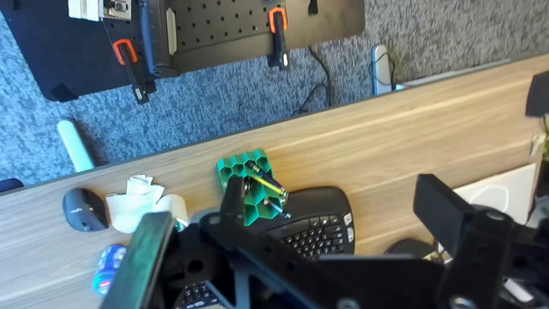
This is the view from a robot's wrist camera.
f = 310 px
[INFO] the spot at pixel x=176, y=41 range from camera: 54 centimetres
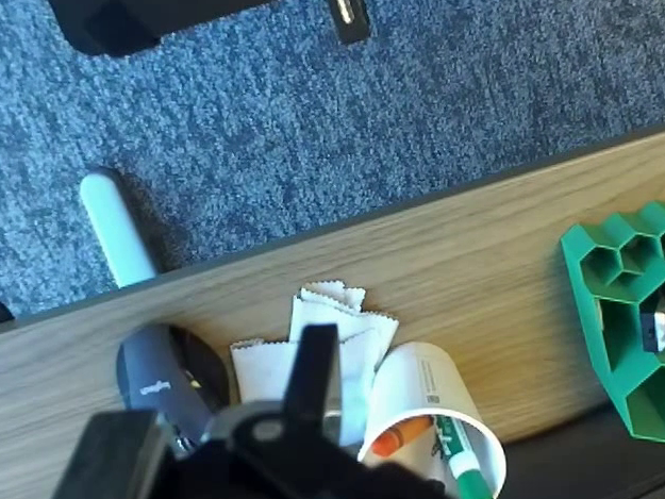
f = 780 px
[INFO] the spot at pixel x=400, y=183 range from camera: 127 centimetres
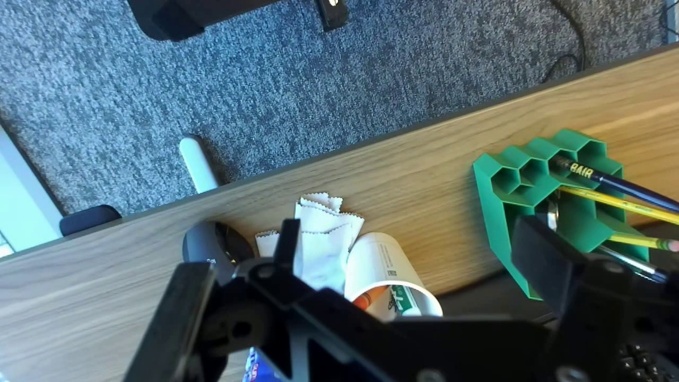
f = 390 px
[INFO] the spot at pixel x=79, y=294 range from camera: 44 centimetres
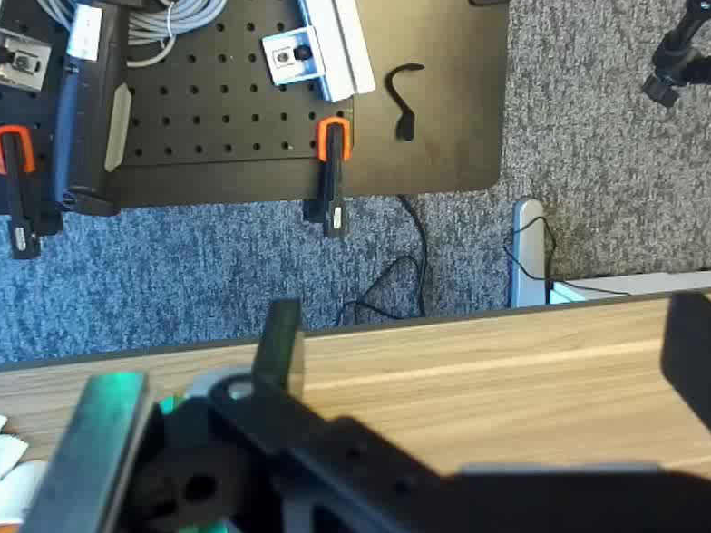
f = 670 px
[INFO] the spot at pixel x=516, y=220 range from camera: 148 centimetres
